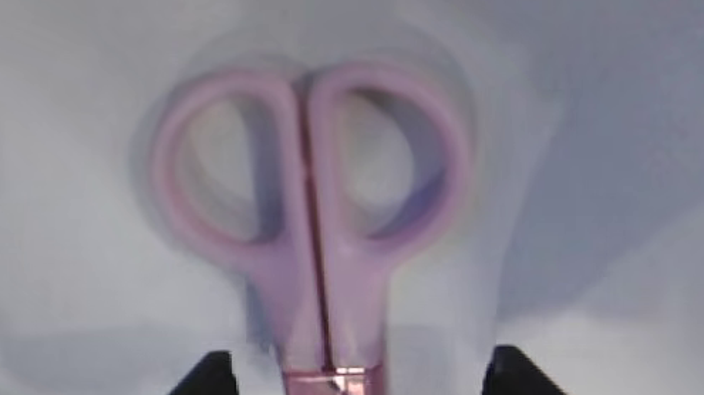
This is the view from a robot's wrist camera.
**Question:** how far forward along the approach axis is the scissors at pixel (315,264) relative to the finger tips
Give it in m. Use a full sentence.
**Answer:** For the fingertips to be even with the scissors at pixel (315,264), the arm must advance 0.008 meters.

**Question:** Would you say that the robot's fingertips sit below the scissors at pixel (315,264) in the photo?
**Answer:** Yes.

